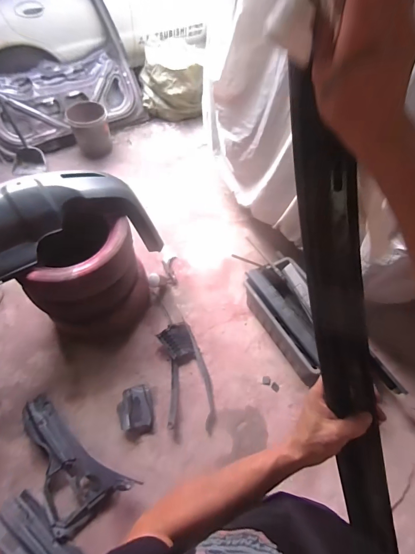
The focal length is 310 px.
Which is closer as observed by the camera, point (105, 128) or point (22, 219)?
point (22, 219)

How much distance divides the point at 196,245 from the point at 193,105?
1329 millimetres

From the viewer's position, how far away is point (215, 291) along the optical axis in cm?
176.5

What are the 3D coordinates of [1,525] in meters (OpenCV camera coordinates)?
(-0.781, 0.941, 1.158)

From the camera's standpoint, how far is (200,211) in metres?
2.043

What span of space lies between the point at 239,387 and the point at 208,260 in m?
0.784

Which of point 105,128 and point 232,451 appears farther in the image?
point 105,128

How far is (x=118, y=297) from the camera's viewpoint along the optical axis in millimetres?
1506

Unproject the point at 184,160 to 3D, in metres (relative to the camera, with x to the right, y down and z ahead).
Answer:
(-0.179, -0.922, 2.418)

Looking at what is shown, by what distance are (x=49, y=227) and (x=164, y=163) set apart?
1.408 metres

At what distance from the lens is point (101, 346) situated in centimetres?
152.2

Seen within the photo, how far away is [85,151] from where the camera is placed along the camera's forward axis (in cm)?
235.5

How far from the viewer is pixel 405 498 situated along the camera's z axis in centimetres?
129.4

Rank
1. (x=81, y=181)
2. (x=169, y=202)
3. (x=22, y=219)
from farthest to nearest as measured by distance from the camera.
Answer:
(x=169, y=202), (x=81, y=181), (x=22, y=219)

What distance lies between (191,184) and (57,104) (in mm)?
1246

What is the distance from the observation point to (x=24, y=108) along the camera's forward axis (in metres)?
2.205

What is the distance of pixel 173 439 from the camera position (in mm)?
1365

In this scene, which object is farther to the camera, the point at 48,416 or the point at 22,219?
the point at 48,416

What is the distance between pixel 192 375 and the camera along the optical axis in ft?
4.939

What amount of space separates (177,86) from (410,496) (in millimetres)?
2857

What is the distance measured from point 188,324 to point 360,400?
4.228ft

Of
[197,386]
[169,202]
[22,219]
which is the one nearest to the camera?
[22,219]

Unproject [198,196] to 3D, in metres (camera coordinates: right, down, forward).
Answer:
(-0.065, -0.561, 2.136)
